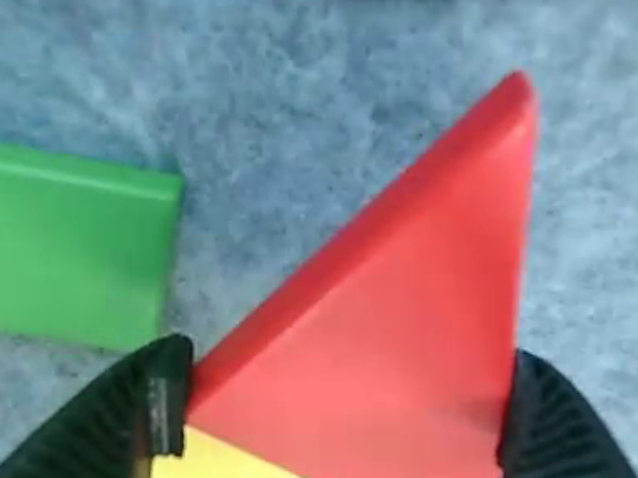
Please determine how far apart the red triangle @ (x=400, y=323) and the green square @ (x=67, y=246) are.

Approximately 5.8 centimetres.

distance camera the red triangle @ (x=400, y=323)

Its depth is about 10.4 centimetres.

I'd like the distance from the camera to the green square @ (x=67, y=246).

12.4 centimetres, roughly.

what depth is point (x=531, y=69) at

Roughly 11.7 centimetres.

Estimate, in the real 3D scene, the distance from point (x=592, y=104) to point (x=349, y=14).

Straight line: 4.1 centimetres.

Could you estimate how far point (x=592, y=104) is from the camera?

Looks like 12.0 centimetres.

